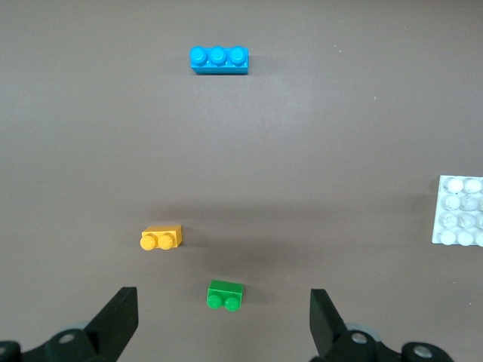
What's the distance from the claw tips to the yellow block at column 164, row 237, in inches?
14.3 in, roughly.

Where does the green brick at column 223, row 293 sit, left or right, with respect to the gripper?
Easy: left.

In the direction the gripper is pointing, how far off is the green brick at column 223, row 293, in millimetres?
The green brick at column 223, row 293 is 351 mm ahead.

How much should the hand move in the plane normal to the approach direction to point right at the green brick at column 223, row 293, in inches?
Move the gripper 1.0 in left and 6.6 in down.

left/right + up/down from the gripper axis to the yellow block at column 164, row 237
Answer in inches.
You'd move 5.0 in left and 2.3 in down.

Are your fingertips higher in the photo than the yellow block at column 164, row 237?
No.

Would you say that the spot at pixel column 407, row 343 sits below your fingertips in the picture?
Yes.

